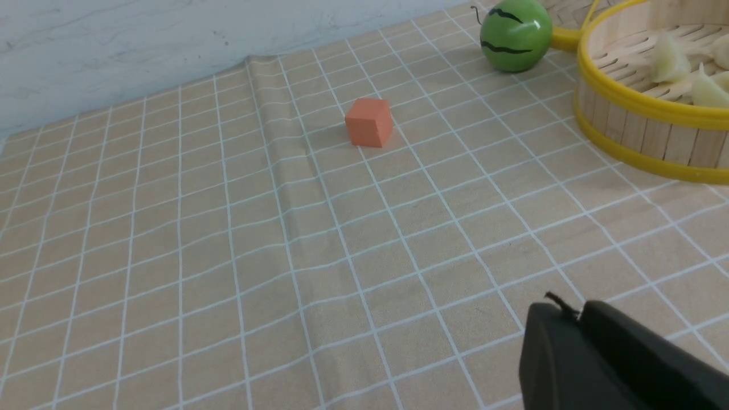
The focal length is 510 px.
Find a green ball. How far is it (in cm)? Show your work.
Location: (517, 21)
Opposite edges: (480, 36), (551, 36)
Apparent size = 551 − 480 = 71 px
True size ≈ 7.3 cm
Depth = focal length × true size ÷ apparent size = 510 × 7.3 ÷ 71 = 52.4 cm
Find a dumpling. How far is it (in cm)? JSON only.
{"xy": [669, 61], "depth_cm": 46.0}
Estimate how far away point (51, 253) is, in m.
0.510
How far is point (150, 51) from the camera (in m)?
0.693
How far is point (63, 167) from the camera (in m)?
0.624
